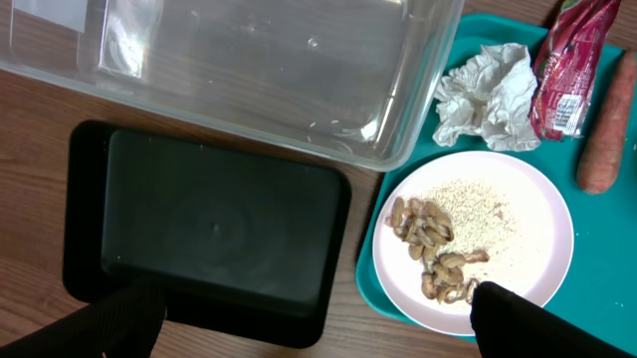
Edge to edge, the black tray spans 183 millimeters.
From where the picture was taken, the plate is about 315 millimeters away.
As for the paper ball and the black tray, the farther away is the black tray.
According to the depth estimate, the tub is 318 millimeters from the camera.
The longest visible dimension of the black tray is 275 millimeters.
